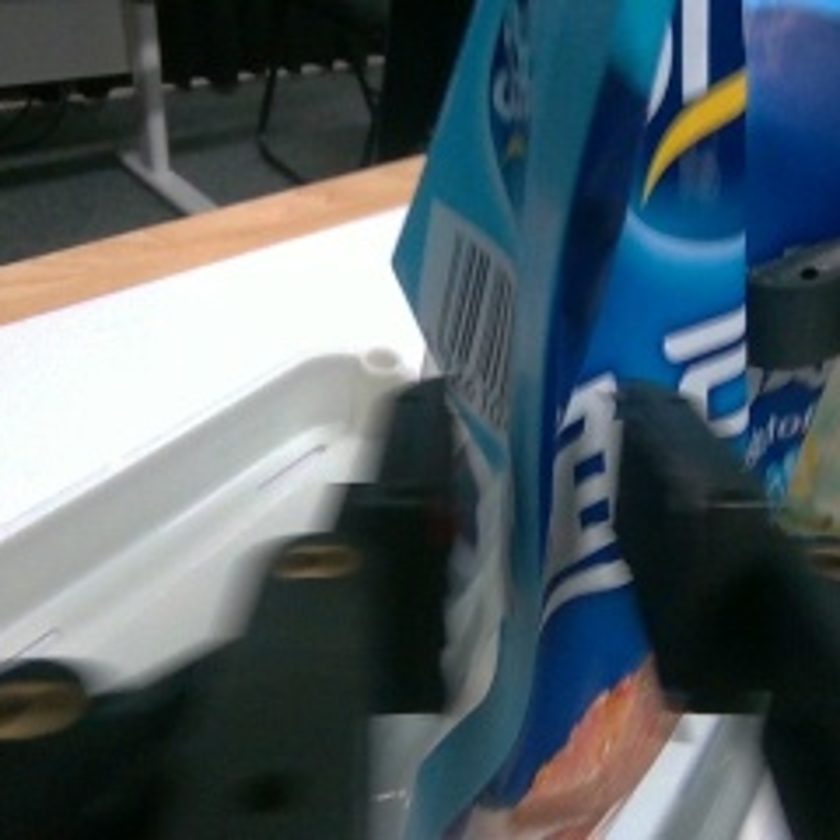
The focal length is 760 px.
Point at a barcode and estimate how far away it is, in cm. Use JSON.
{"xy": [474, 341], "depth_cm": 12.2}
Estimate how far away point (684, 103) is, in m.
0.092
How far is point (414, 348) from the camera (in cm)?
37.7
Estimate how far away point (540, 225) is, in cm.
9.3
